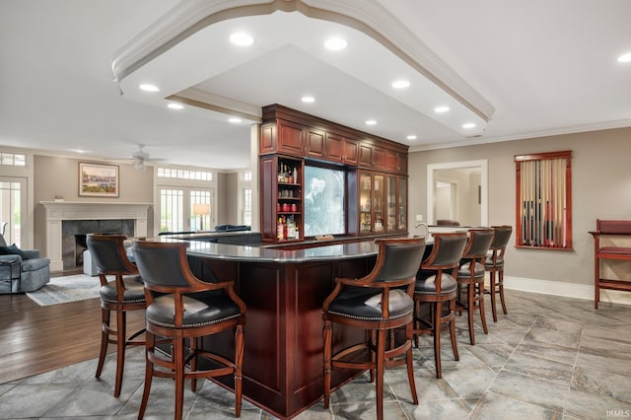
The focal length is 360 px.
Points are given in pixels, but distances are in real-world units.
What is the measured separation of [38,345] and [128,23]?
3.01 metres

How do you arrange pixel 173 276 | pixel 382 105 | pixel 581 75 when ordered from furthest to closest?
pixel 382 105 → pixel 581 75 → pixel 173 276

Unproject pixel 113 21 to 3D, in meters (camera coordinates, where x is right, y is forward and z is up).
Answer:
(-1.31, 2.33, 1.23)

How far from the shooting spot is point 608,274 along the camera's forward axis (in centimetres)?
507

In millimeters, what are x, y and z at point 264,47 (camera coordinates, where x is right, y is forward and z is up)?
(-338, 2385, 1079)

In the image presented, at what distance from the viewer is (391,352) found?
2164 millimetres

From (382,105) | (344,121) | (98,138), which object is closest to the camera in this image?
(382,105)

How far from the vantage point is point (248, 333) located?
2361 millimetres

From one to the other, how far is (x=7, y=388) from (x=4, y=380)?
0.19 meters

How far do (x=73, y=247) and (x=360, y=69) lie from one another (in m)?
7.83

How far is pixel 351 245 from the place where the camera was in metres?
2.87

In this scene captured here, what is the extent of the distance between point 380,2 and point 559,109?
3.46m

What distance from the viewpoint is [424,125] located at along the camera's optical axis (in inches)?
205

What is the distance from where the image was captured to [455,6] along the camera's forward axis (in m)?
2.19

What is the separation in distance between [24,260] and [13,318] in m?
1.88

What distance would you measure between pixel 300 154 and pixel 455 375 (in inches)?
115

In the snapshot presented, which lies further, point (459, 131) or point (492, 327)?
point (459, 131)

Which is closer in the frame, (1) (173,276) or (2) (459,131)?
(1) (173,276)

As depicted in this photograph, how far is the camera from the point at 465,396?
94.6 inches

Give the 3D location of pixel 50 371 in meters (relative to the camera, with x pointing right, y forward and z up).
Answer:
(-2.07, 2.81, -1.26)

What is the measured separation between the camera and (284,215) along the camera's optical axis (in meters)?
4.58

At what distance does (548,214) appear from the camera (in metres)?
5.55

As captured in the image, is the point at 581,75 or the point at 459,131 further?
the point at 459,131
